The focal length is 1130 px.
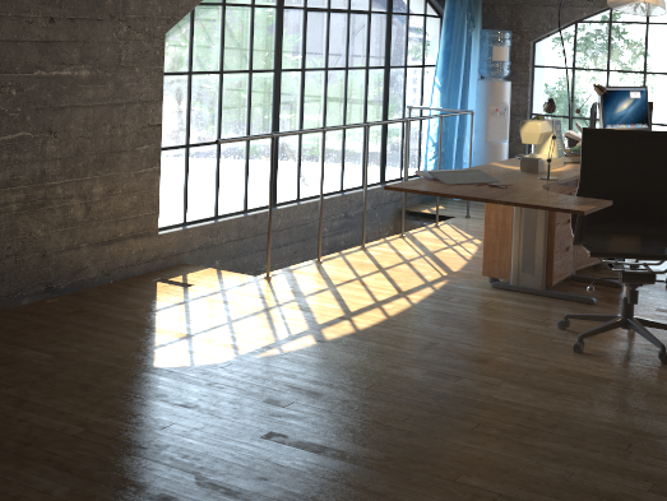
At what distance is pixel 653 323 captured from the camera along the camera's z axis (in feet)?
18.2

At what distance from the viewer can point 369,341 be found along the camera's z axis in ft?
17.8

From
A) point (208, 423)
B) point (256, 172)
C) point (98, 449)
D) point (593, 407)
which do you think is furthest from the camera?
point (256, 172)

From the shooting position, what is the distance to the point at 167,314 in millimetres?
5733

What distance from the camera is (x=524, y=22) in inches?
384

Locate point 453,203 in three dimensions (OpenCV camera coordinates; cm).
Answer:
(101, -40, 954)

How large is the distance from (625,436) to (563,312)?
1791 mm

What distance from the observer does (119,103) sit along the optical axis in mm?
6153

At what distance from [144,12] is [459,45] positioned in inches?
147

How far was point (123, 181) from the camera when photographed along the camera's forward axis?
628 centimetres

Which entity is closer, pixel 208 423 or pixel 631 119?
pixel 208 423

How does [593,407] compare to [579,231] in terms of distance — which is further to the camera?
[579,231]

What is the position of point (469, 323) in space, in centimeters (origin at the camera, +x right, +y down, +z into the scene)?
(69, 36, 581)

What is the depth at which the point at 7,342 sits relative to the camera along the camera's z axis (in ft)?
16.9

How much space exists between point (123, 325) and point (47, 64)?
54.1 inches

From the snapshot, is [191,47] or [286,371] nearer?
[286,371]

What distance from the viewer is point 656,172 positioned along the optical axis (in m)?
5.61

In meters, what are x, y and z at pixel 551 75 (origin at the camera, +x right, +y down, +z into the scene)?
(5.15, -4.09, 26.31)

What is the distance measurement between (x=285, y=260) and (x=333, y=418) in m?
3.49

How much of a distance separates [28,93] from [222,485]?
264 centimetres

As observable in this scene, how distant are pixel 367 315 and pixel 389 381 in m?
1.05

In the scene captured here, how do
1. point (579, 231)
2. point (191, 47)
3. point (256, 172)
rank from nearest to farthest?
point (579, 231)
point (191, 47)
point (256, 172)

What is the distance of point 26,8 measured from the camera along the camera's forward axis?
5460mm
